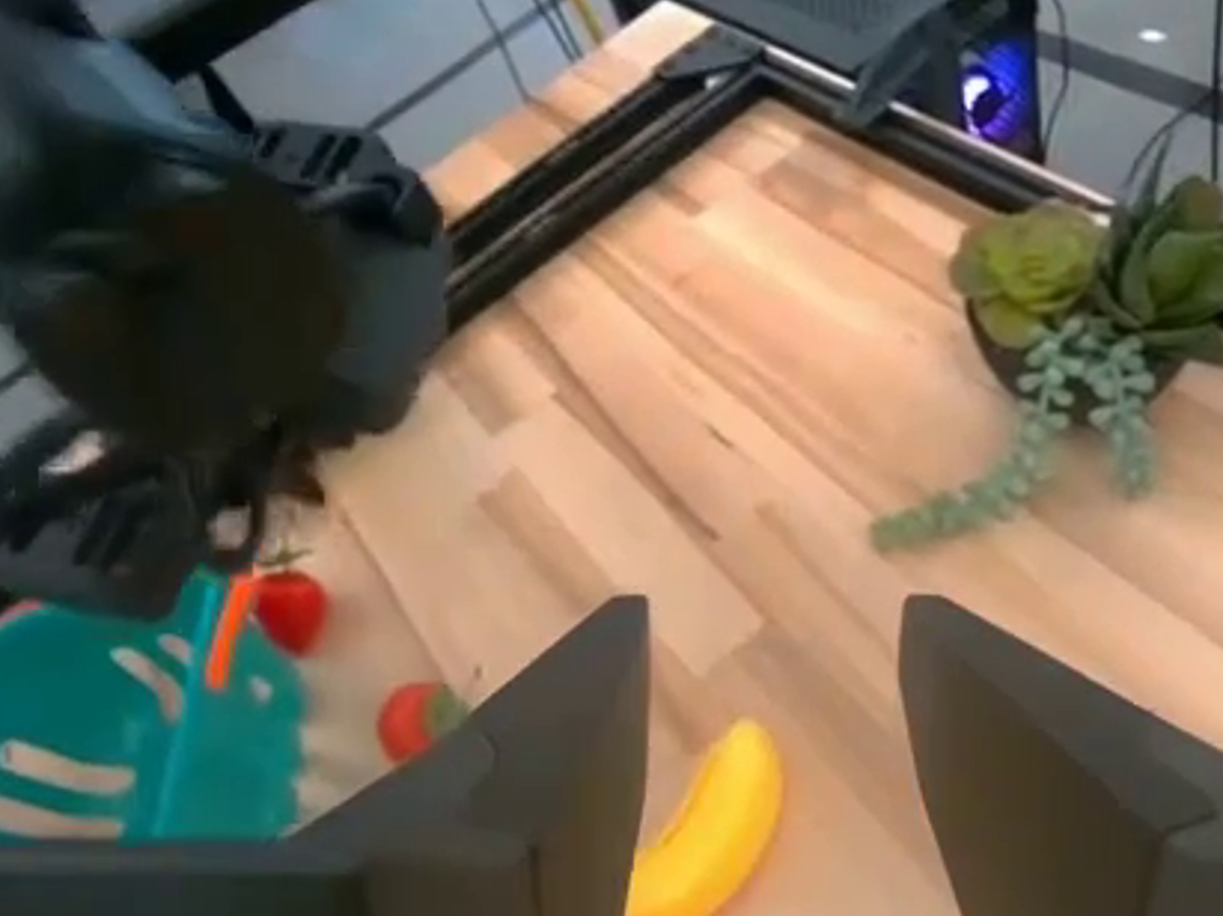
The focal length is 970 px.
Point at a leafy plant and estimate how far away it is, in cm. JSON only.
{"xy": [1025, 257], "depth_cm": 41.0}
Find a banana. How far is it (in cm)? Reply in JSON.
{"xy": [694, 866], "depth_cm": 35.5}
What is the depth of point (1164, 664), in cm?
37.4
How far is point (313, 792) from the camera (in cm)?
46.1
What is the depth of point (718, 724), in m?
0.417
